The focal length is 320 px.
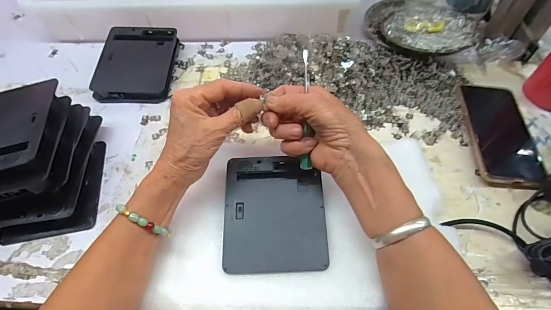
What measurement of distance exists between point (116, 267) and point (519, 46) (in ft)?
1.938

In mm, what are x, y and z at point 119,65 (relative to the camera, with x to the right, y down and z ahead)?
(-243, -140, 505)

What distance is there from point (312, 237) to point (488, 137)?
0.387 metres

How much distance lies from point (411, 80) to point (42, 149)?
479 millimetres

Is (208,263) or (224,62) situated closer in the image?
(208,263)

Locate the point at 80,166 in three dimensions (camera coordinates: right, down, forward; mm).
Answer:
(-240, 15, 392)

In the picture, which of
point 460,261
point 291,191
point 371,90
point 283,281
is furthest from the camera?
point 371,90

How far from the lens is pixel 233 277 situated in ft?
1.056

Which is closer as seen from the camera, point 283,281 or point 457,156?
point 283,281

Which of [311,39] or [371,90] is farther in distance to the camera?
[311,39]

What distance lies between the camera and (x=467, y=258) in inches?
12.98

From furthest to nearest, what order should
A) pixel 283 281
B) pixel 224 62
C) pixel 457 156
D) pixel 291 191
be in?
pixel 224 62 > pixel 457 156 > pixel 291 191 > pixel 283 281

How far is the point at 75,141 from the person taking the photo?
392 millimetres

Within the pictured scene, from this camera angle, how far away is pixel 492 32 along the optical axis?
49.6 centimetres

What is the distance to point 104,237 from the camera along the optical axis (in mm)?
290

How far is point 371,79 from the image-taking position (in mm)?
471

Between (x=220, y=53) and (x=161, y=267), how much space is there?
0.365m

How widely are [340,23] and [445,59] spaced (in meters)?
0.172

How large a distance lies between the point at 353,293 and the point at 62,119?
0.383m

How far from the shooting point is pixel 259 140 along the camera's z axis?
1.426ft

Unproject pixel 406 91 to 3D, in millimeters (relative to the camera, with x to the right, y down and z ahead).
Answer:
(190, -92, 464)

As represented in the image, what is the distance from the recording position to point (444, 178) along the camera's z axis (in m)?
0.387

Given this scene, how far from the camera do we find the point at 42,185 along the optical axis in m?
0.344
